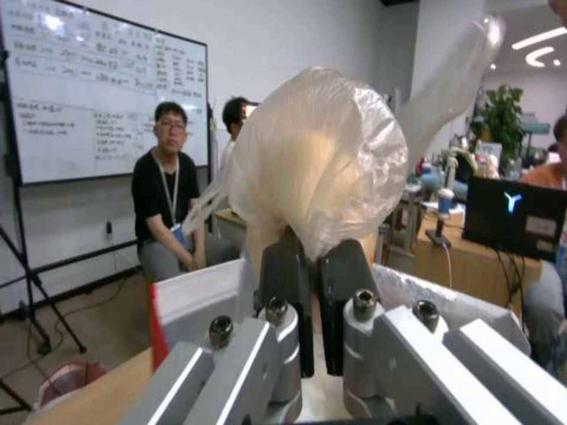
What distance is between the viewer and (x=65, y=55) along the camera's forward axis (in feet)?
6.354

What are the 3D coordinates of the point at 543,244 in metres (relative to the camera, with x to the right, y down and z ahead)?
(1.242, 0.106, 1.357)

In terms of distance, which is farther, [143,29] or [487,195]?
[143,29]

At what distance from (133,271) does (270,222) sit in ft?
9.550

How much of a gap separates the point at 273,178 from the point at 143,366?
61.8 cm

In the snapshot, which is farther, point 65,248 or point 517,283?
point 65,248

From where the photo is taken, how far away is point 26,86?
1801 millimetres

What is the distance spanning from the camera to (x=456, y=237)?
1617mm

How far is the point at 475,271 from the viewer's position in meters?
1.456

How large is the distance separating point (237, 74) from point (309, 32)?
142.5 centimetres

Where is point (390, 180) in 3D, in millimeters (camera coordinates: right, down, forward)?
(50, -12, 133)

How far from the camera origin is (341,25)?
4.597 meters

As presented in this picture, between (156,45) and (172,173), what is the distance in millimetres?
1108

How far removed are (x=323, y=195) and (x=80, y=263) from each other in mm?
2776

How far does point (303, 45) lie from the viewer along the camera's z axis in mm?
3922

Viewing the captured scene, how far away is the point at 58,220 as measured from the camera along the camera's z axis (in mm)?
2167

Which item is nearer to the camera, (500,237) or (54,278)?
(500,237)

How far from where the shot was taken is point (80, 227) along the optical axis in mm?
2290

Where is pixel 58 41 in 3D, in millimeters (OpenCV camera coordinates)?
(-1487, -868, 1898)

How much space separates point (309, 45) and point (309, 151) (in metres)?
4.290

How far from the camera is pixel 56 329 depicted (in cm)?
195.2
